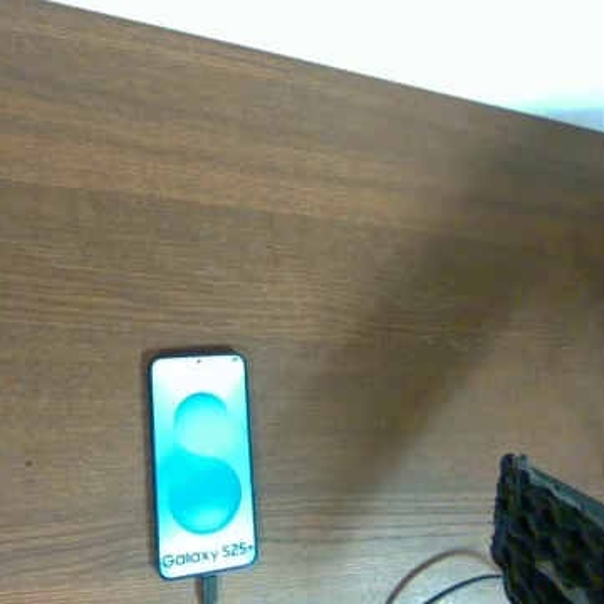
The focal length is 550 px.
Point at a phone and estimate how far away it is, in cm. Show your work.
Pixel: (200, 411)
Opposite edges: (152, 468), (251, 463)
Size in the image = sqrt((251 - 152)^2 + (468 - 463)^2) = 99 px
Actual size ≈ 7.5 cm
Depth = focal length * actual size / size in the image = 550 * 7.5 / 99 = 41.7 cm
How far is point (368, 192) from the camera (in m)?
0.501
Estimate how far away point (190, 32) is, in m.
0.460
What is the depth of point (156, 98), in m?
0.442
